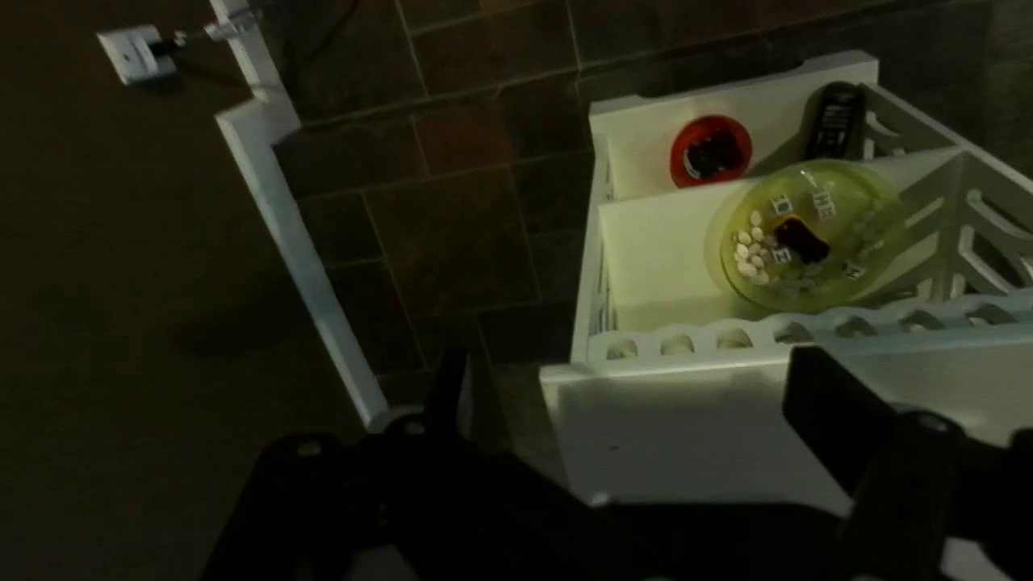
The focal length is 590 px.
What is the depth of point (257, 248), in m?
1.144
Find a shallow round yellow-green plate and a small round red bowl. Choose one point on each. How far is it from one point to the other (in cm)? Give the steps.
Shallow round yellow-green plate: pixel (856, 181), depth ≈ 60.3 cm
Small round red bowl: pixel (713, 122), depth ≈ 88.1 cm
Gap across the image ≈ 15.2 cm
Depth gap = 88.1 - 60.3 = 27.8 cm
Straight-line distance = √(gap across the image² + depth gap²) = √(15.2² + 27.8²) = 31.7 cm
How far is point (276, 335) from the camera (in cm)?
118.9
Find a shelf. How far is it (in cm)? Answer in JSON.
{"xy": [686, 440], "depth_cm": 40.7}
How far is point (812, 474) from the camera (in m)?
0.402
